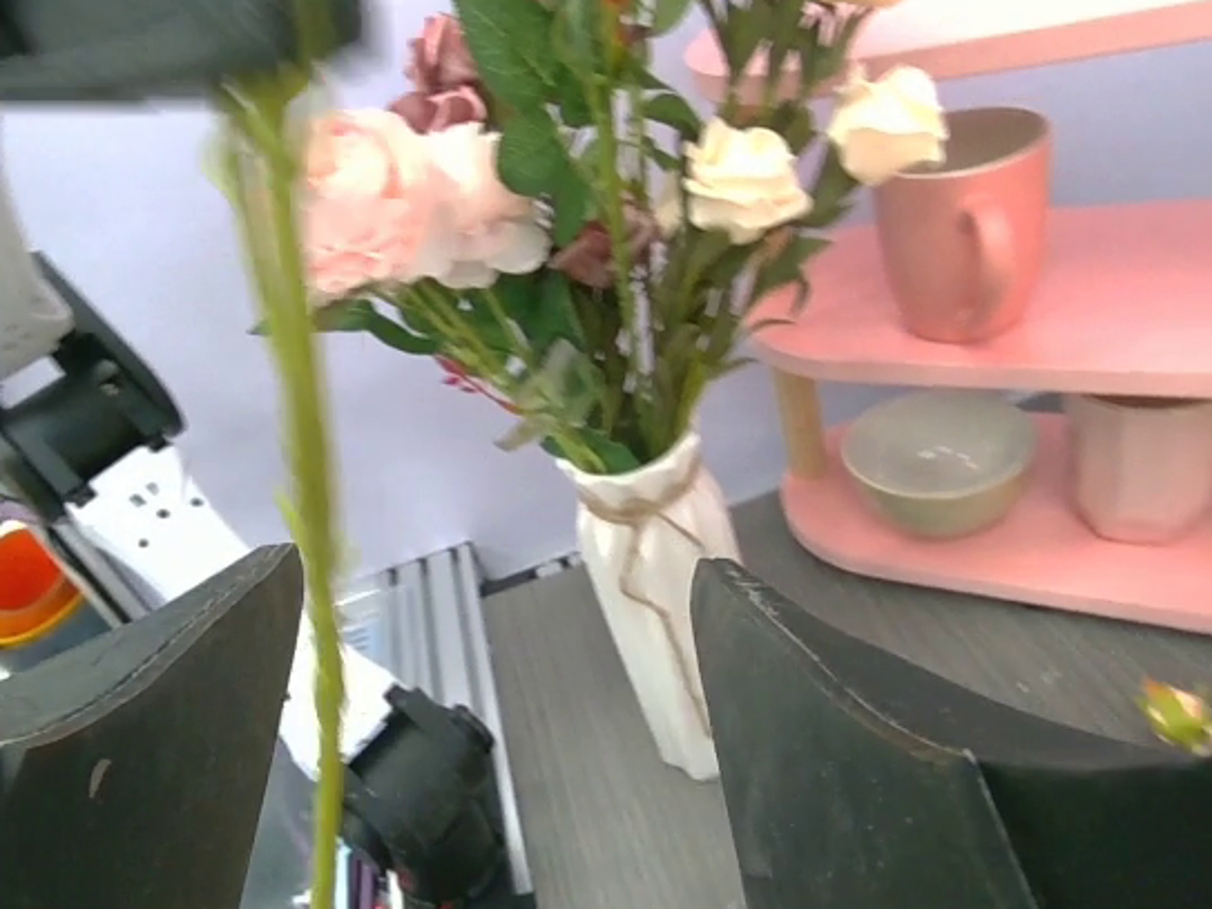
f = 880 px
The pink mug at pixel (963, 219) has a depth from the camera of 16.3 in.
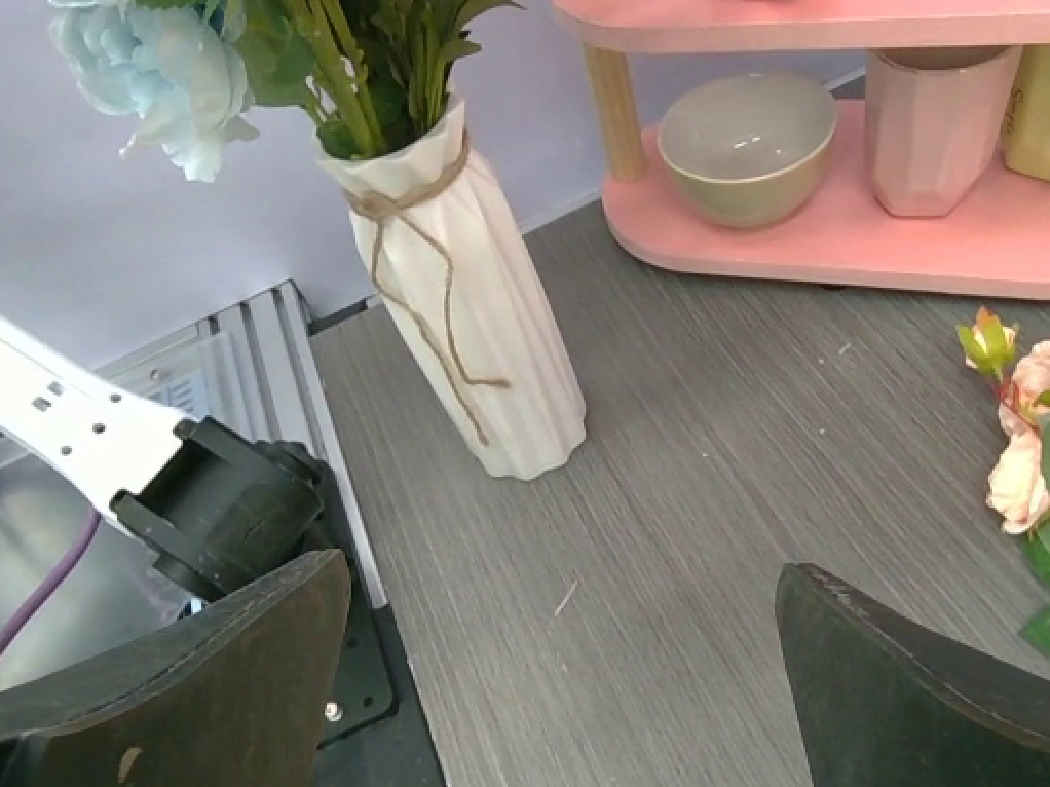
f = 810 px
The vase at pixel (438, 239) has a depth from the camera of 14.2 in.
